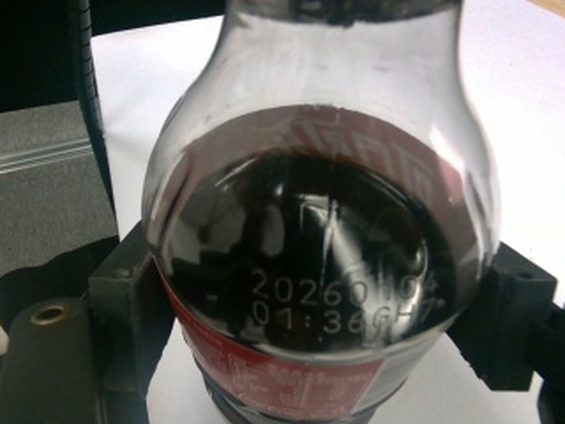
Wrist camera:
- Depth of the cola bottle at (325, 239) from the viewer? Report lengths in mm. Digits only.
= 62
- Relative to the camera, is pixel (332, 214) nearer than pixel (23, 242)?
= Yes
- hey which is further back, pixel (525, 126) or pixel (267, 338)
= pixel (525, 126)
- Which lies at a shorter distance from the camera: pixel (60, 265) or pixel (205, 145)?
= pixel (205, 145)
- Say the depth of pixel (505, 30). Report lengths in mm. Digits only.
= 410
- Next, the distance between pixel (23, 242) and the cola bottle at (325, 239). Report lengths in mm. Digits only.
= 1099
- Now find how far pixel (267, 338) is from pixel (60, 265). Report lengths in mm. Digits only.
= 323
